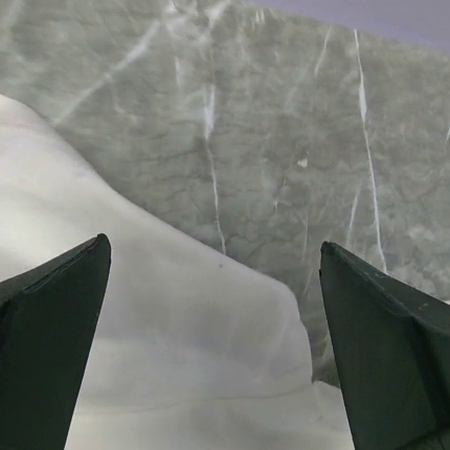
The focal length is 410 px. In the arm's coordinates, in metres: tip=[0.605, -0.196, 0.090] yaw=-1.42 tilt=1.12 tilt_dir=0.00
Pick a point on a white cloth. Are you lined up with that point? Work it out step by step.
White cloth: pixel (200, 363)
Where the gripper would land if lowered vertically: (180, 261)
Error right in the image ≈ 0.013 m
Error up in the image ≈ -0.050 m
Image right, in the arm's axes = (cos(yaw), sin(yaw)) = (cos(-1.42), sin(-1.42)) = (0.150, -0.989)
Image up, in the arm's axes = (-sin(yaw), cos(yaw)) = (0.989, 0.150)
Move = error right · image right + error up · image up = 0.013 · (0.150, -0.989) + (-0.050) · (0.989, 0.150) = (-0.048, -0.020) m
New position = tip + move = (0.605, -0.196) + (-0.048, -0.020) = (0.557, -0.216) m
Length of the move = √((-0.048)² + (-0.020)²) = 0.052 m
Lined up (within 0.02 m)? 0.052 ≥ 0.02, so no
